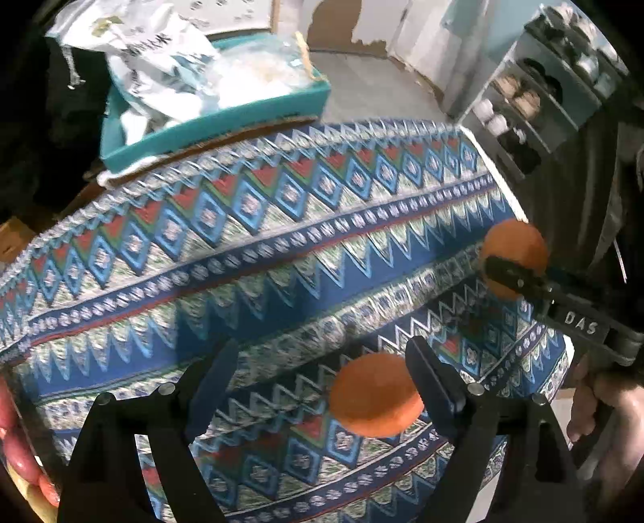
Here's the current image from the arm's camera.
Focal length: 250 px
<question>Depth estimate for the surface at (396, 301), please. Report lengths in mm.</question>
<answer>Estimated at 207mm.</answer>
<question>Seen from the camera, which is farther off, the surface at (145, 294) or the surface at (211, 190)?</question>
<answer>Looks like the surface at (211, 190).</answer>
<question>Report the depth value at the surface at (263, 112). Report lengths in mm.</question>
<answer>Its depth is about 286mm.</answer>
